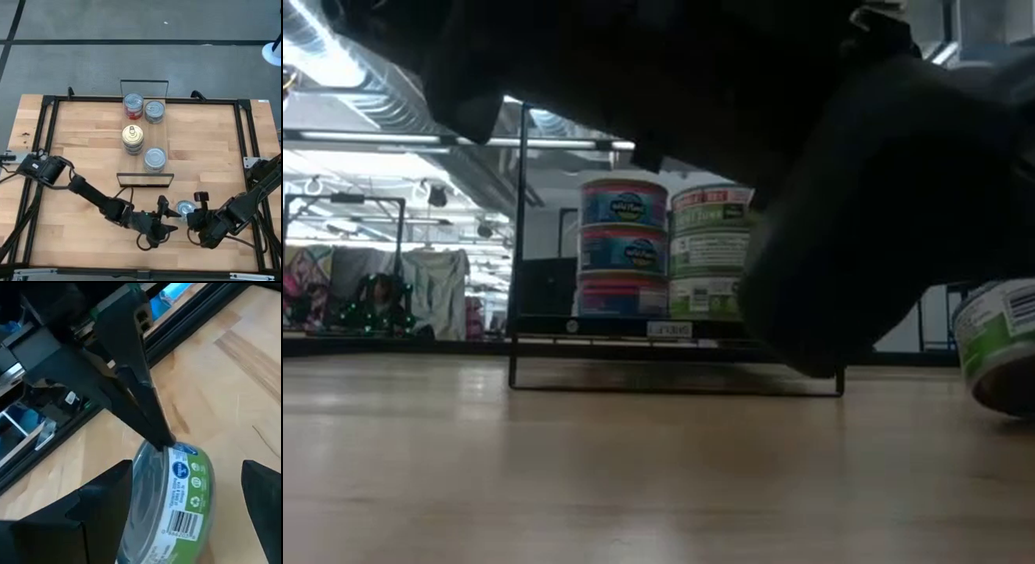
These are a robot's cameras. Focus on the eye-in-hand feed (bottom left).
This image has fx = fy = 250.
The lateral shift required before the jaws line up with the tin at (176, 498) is 5 millimeters left.
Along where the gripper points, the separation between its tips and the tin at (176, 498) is 12 millimeters.
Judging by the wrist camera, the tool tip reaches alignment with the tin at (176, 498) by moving down.
